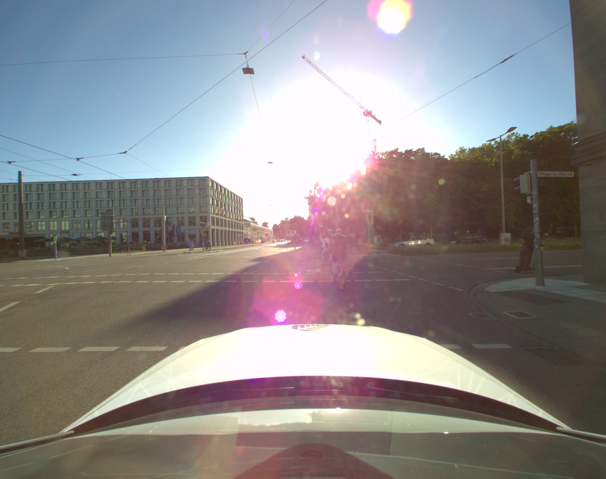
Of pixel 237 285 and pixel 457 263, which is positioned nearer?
pixel 237 285

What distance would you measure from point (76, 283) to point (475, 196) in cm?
4193

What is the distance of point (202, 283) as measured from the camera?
7.85 m

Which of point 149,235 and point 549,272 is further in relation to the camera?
point 149,235

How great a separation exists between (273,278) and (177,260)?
13.7m

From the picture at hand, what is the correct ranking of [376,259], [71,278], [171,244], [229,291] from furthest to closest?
1. [171,244]
2. [376,259]
3. [71,278]
4. [229,291]

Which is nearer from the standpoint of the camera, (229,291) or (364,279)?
(229,291)

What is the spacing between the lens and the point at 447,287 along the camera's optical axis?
6.79 meters

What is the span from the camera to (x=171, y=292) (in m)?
6.54

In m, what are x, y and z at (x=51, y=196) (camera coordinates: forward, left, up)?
(74.97, 84.53, 13.68)

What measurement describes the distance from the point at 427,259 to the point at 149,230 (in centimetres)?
8447

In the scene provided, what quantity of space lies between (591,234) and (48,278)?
783 inches

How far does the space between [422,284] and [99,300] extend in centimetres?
901

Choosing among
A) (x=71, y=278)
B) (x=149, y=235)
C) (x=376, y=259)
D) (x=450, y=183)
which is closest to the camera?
(x=71, y=278)

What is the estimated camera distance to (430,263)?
11.9 meters

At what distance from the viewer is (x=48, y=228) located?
74463 millimetres

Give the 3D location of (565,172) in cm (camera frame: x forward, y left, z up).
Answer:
(631, -718, 182)

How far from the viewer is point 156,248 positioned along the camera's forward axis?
55832 mm

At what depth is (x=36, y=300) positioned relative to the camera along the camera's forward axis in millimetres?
5895

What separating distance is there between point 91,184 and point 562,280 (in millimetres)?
104926

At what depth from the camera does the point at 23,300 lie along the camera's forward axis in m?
5.89

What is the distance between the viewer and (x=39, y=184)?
2931 inches

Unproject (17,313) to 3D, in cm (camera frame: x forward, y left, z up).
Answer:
(483, 617, -157)
